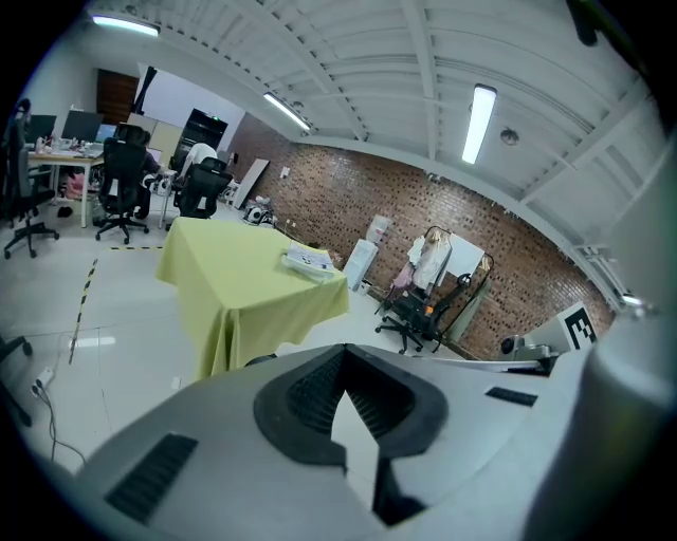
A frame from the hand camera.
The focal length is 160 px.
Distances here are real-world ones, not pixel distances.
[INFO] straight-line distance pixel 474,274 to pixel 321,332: 2.34 metres
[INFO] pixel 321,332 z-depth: 1.49 metres
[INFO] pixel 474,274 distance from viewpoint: 2.00 metres
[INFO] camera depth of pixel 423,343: 2.03 metres
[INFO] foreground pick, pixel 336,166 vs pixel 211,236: Pixel 211,236
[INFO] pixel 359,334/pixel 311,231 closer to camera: Pixel 359,334
